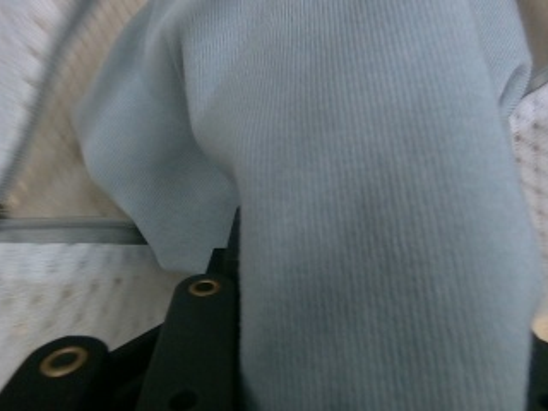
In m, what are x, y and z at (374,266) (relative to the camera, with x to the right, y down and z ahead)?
(0.015, 0.009, 0.057)

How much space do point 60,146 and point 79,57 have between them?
43 mm

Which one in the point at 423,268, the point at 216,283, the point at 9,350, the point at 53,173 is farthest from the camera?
the point at 53,173

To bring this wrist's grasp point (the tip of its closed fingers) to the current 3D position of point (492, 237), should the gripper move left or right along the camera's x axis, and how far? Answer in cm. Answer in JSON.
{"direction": "right", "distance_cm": 2.0}

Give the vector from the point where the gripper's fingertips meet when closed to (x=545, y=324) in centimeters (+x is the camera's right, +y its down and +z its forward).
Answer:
(9.0, 3.7, 2.2)

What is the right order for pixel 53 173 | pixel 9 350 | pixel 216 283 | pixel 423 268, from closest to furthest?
pixel 423 268 < pixel 216 283 < pixel 9 350 < pixel 53 173

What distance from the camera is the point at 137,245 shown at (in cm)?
13.9

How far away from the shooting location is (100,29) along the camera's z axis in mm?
165

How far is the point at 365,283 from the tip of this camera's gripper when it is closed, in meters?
0.056

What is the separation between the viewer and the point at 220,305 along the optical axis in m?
0.078

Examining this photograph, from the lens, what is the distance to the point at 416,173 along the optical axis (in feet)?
0.191

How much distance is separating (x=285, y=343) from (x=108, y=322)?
0.291ft

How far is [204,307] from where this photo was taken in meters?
0.077

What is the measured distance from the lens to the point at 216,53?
3.54 inches

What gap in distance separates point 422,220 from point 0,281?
0.135 metres

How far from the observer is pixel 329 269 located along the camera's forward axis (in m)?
0.060

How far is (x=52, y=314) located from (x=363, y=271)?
11.3 cm

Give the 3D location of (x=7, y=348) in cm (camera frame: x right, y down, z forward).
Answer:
(-8.5, 4.5, 11.9)

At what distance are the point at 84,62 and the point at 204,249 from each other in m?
0.099

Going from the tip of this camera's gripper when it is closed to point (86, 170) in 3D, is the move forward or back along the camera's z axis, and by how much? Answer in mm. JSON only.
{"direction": "forward", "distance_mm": 29}

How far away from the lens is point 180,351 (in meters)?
0.064

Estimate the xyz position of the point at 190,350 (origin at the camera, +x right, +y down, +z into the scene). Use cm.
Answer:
(-1.4, 2.5, 6.4)

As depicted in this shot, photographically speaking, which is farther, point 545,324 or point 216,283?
point 545,324

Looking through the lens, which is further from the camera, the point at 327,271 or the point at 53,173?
the point at 53,173

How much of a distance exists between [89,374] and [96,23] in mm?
158

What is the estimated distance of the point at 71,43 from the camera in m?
0.162

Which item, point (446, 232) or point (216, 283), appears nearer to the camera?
point (446, 232)
